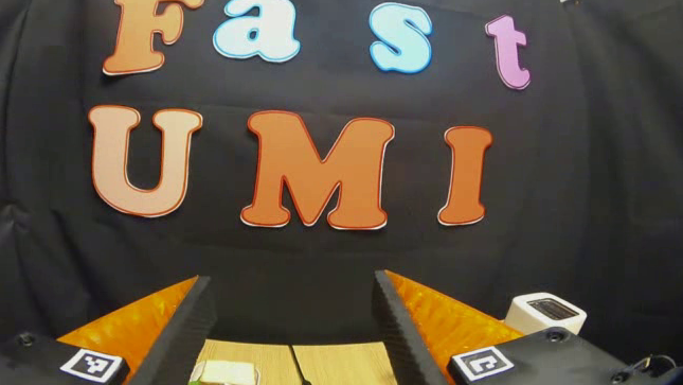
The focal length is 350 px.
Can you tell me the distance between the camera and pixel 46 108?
0.652 meters

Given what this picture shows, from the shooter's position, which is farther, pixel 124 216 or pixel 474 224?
pixel 474 224

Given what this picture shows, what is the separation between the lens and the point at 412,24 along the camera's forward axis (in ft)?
2.674

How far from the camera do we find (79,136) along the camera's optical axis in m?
0.696

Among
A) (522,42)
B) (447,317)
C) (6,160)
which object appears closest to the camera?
(447,317)

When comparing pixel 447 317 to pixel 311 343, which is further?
pixel 311 343

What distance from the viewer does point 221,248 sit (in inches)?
31.24

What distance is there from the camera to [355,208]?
0.826 meters

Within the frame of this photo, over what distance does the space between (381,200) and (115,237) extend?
69.9 centimetres

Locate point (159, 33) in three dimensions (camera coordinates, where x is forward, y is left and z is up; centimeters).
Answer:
(70.5, 47.6, 46.4)

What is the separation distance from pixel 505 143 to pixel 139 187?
0.993 meters

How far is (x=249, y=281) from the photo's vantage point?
817 millimetres

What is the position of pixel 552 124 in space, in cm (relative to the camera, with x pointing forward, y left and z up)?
(91.5, -68.2, 19.8)

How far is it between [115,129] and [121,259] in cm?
39.9

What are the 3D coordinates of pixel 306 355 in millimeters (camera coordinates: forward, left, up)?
(753, 64, -465)

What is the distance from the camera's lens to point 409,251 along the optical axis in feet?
2.867

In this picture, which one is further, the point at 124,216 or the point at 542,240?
the point at 542,240

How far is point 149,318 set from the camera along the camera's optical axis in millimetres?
104

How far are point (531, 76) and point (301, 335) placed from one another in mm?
1079

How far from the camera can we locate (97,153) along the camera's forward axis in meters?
0.700

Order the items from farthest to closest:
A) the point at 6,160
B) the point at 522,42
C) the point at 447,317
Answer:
the point at 522,42, the point at 6,160, the point at 447,317

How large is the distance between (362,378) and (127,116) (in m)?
0.902

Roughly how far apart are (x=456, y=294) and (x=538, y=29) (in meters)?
0.997
